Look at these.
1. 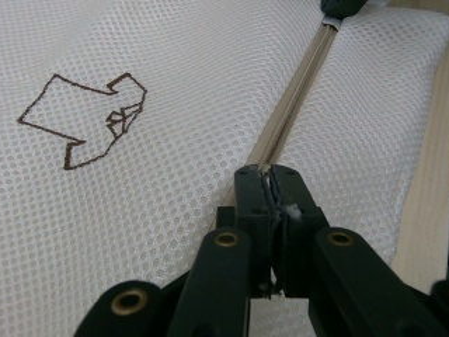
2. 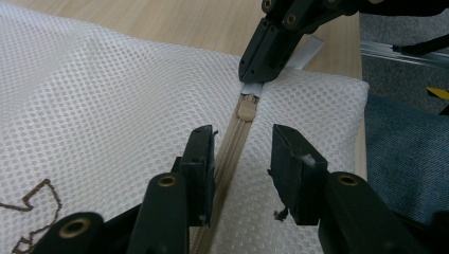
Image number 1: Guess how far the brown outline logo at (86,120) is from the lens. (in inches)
about 6.6 inches
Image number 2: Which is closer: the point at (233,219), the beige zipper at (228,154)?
the point at (233,219)
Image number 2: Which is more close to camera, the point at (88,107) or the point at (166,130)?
the point at (166,130)
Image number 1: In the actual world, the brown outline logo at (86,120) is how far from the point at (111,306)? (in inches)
about 5.2 inches
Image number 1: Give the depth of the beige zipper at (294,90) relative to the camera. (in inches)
about 6.7 inches
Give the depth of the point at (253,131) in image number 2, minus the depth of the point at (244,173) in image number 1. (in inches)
0.8 inches
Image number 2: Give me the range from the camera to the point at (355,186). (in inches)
about 2.5 inches
